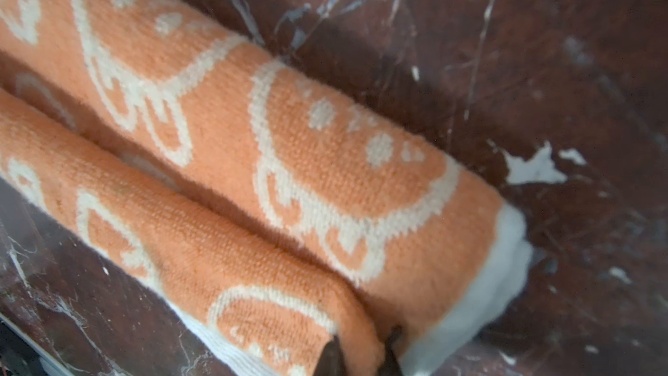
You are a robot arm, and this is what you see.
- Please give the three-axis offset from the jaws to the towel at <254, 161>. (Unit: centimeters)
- 2.2 cm left, 5.5 cm up, 0.8 cm forward.
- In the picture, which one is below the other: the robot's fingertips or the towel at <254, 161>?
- The robot's fingertips.
